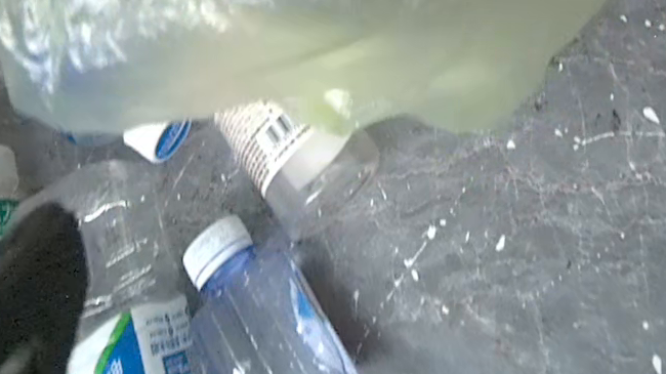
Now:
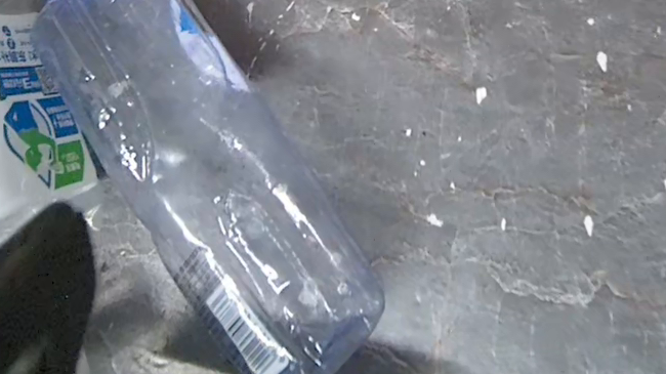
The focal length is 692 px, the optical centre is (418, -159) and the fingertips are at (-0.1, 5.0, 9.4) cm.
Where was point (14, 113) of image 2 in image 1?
out of view
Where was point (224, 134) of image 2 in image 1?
out of view
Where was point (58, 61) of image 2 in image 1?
[205, 346]
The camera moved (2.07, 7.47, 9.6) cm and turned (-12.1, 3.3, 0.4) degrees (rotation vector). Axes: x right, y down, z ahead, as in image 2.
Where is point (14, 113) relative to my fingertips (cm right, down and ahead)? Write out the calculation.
Match in image 1: out of view, so can't triangulate
Depth by eye ≈ 25.3 cm
Right of the camera ≈ -14.7 cm
Down from the camera ≈ 9.3 cm
Offset = (right, down, depth) - fingertips = (-14.7, 9.3, 25.3) - (-0.1, 5.0, 9.4) = (-14.6, 4.3, 15.9) cm
Is that point where the fingertips would close? no
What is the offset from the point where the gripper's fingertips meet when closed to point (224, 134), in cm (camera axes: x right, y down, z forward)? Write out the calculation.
Match in image 1: out of view, so can't triangulate
Depth by eye ≈ 24.2 cm
Right of the camera ≈ -6.8 cm
Down from the camera ≈ 9.6 cm
Offset = (right, down, depth) - fingertips = (-6.8, 9.6, 24.2) - (-0.1, 5.0, 9.4) = (-6.7, 4.6, 14.8) cm
Is that point where the fingertips would close? no
